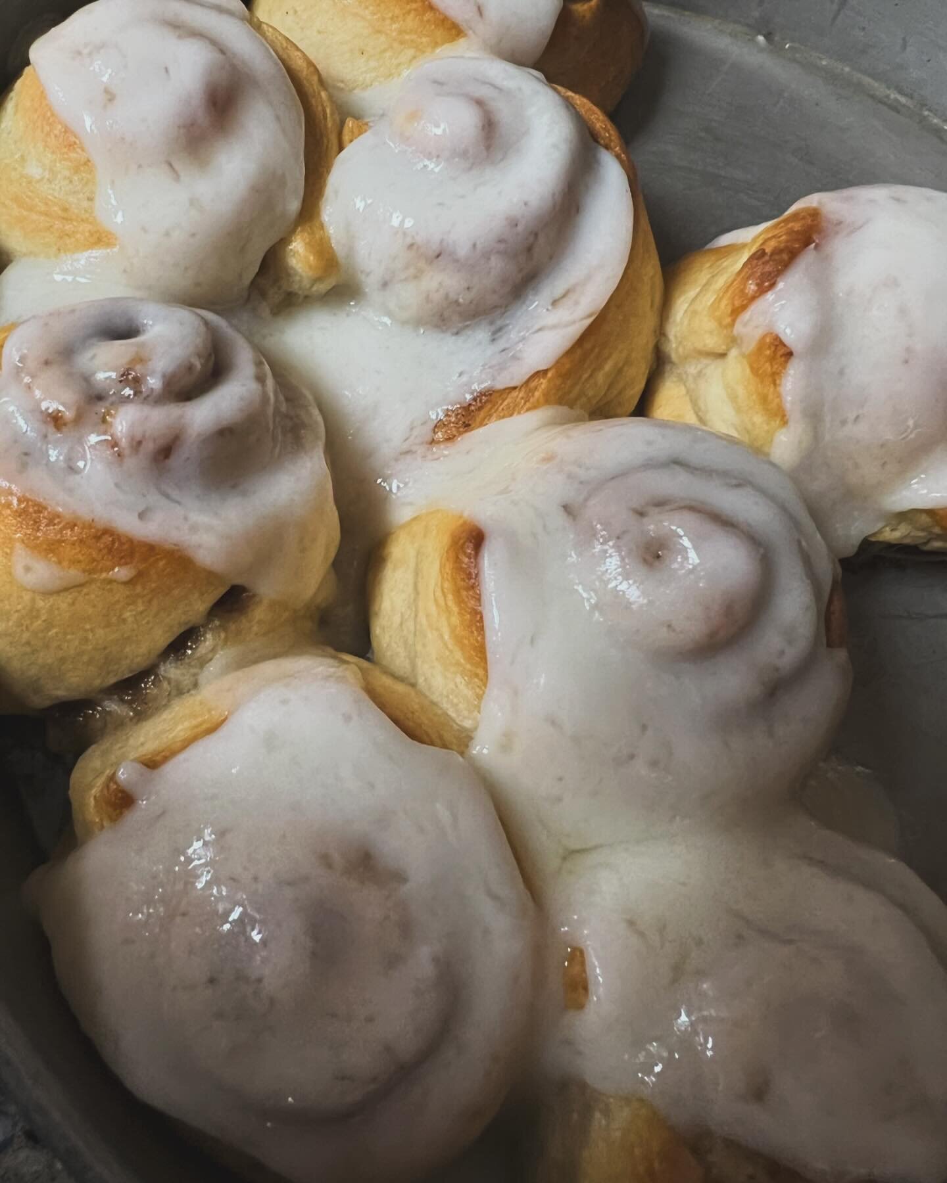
Before I pick it up, is the pale glazed roll top seen at 617,622 wider than 0.042 metres? Write 1 for yes and 0 for no.
Answer:
1
